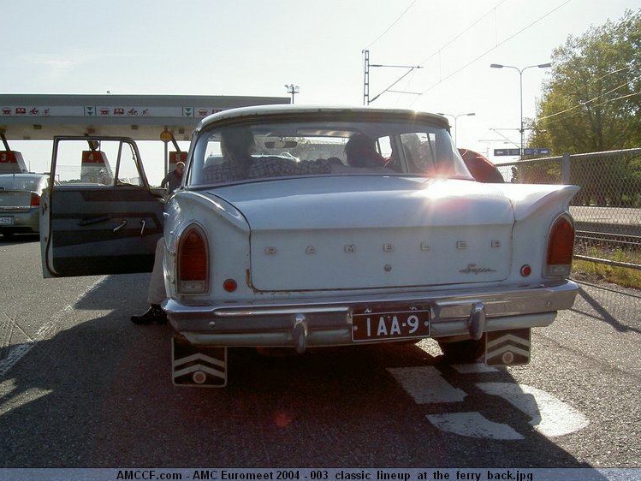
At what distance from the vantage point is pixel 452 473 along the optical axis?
117 inches

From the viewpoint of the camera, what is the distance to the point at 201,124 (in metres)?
4.71

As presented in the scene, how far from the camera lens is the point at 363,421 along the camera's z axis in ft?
12.1

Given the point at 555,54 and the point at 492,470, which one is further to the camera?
the point at 555,54

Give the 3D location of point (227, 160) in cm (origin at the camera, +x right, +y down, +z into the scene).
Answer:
(-60, -51, 437)

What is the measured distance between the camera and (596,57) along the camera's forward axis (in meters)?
56.6

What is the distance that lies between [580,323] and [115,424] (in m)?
4.22

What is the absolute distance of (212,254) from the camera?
3.41 meters

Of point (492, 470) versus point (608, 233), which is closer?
point (492, 470)

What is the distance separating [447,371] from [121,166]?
140 inches

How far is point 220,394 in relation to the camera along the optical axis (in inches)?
166

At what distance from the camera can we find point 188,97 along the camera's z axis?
49.5 ft

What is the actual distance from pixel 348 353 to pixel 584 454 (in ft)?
7.32

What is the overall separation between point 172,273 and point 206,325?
0.36m

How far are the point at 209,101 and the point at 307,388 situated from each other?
456 inches

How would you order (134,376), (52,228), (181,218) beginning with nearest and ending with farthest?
(181,218)
(134,376)
(52,228)

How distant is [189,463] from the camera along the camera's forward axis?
10.3 ft

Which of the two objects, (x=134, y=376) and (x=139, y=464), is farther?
(x=134, y=376)

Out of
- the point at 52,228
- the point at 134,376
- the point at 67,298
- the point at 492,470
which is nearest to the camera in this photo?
the point at 492,470

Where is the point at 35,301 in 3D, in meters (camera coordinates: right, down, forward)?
(-3.15, 0.68, 7.56)

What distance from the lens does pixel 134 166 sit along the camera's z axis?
643 cm

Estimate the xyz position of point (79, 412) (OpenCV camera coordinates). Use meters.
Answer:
(-1.37, 0.97, 3.87)

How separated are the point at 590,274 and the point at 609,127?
52074 millimetres
